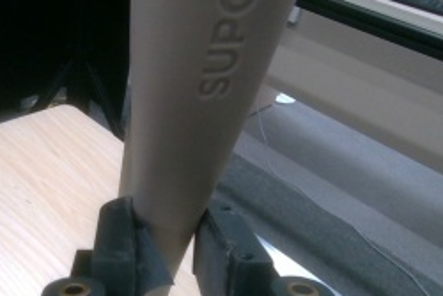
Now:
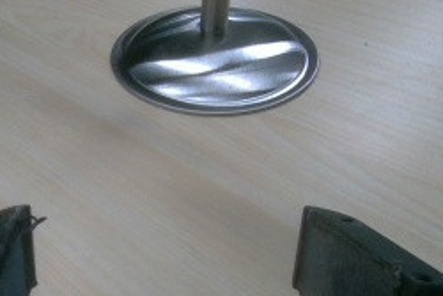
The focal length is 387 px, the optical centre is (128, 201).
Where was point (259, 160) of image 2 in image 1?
out of view
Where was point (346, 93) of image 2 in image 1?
out of view
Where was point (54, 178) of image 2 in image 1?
out of view
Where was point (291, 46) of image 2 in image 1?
out of view
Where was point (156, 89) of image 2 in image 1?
out of view
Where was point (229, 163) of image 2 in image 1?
out of view
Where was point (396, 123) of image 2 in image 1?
out of view
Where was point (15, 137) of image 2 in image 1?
out of view
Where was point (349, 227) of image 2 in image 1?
on the gripper
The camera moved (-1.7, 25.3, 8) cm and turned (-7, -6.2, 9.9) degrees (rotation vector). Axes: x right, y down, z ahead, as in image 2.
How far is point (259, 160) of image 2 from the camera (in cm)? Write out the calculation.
Same point in image 1: out of view, so can't triangulate
Estimated depth: about 21.1 cm
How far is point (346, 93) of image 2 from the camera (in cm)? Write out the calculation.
Same point in image 1: out of view, so can't triangulate
Estimated depth: about 24.3 cm
